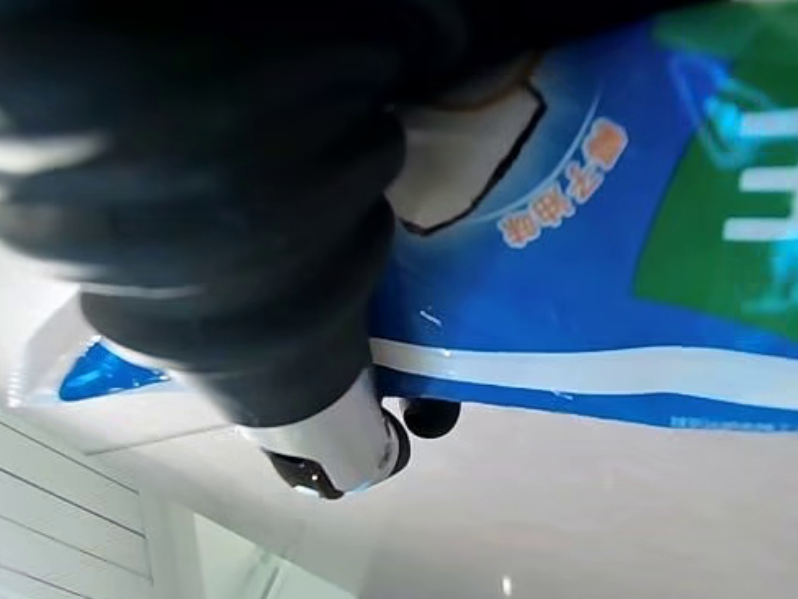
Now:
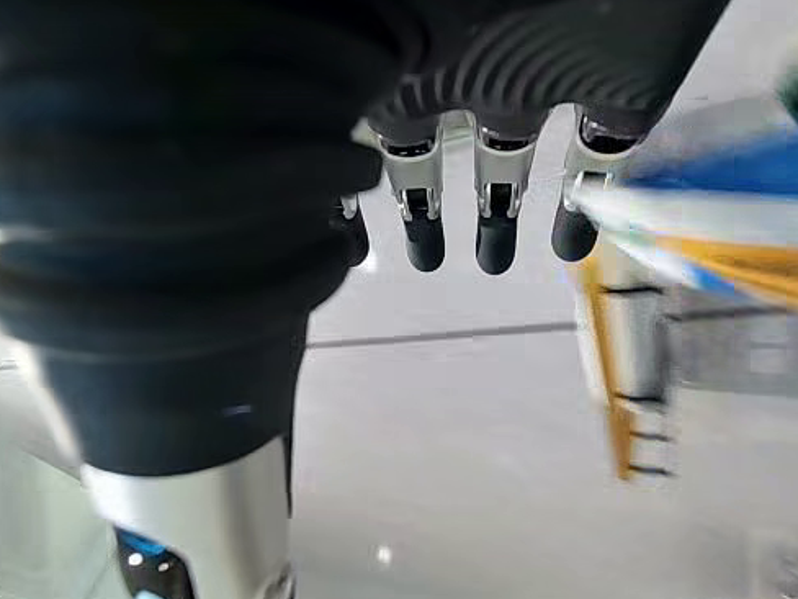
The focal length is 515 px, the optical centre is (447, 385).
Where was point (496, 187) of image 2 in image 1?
moved
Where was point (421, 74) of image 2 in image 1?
on the gripper
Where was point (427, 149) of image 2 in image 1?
moved
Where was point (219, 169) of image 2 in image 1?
on the gripper
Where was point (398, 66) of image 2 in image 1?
on the gripper
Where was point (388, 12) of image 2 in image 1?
on the gripper
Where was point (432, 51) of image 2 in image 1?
on the gripper
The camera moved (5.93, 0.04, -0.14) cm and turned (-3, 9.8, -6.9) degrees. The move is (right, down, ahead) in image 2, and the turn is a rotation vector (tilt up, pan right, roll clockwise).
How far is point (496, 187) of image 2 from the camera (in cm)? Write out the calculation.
In image 1: it moved, so can't triangulate
Depth by eye ≈ 17.0 cm
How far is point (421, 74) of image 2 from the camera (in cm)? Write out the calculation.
In image 1: it moves with the camera, so can't triangulate
Depth by eye ≈ 7.0 cm
